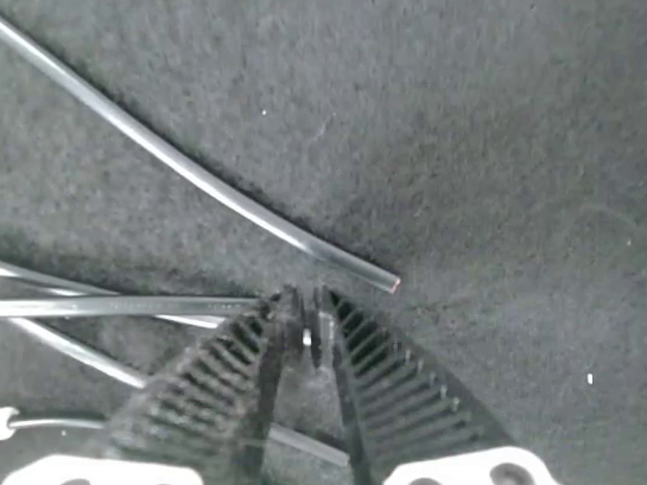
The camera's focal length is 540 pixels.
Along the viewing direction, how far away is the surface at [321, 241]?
13.3 cm
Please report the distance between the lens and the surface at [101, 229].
14.0 cm
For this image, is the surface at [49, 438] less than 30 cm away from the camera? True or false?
true
